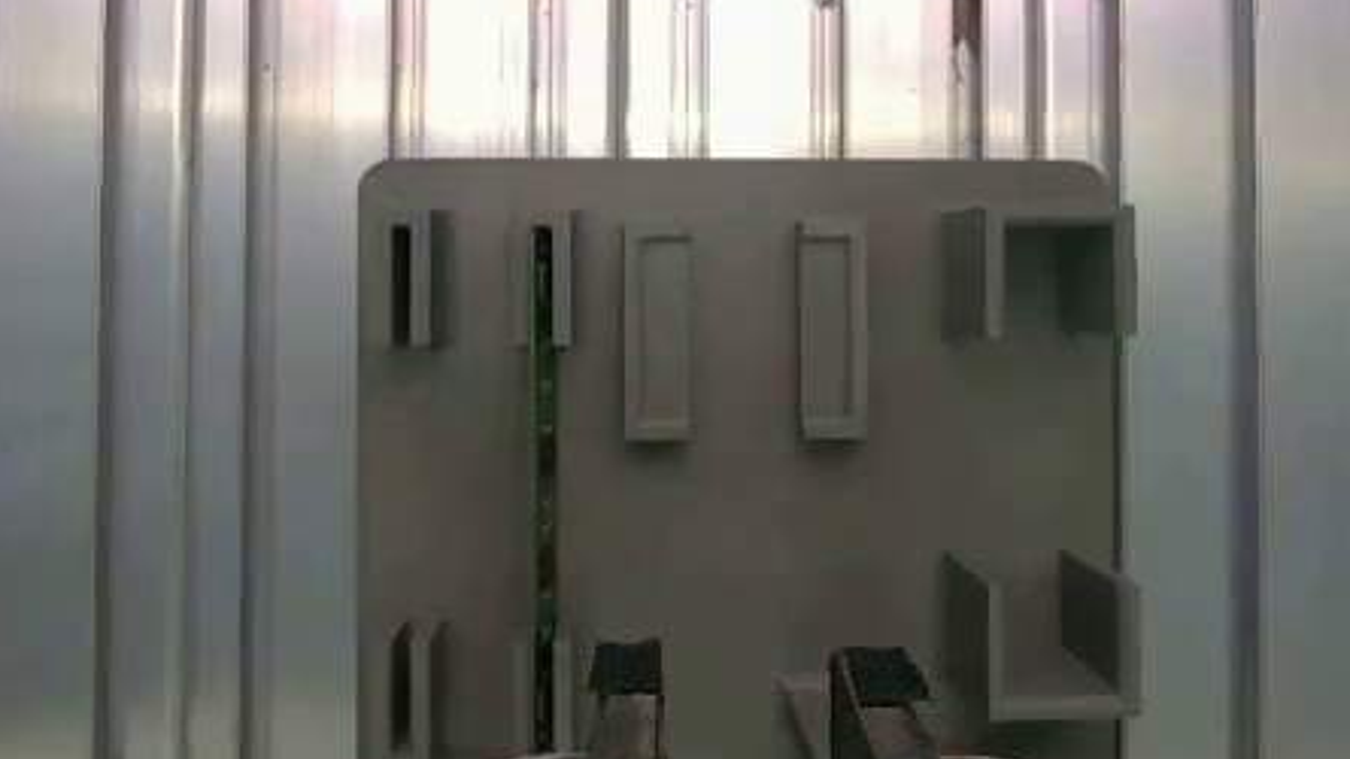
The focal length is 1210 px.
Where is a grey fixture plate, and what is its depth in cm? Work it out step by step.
Location: (838, 390)
Endpoints: (362, 520), (1114, 520)
Apparent size = 1114 − 362 = 752 px
True size ≈ 20.6 cm
Depth = focal length × true size / apparent size = 1210 × 20.6 / 752 = 33.1 cm
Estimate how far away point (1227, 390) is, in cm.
34.1
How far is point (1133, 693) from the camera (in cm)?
29.2
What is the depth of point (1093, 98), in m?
0.35
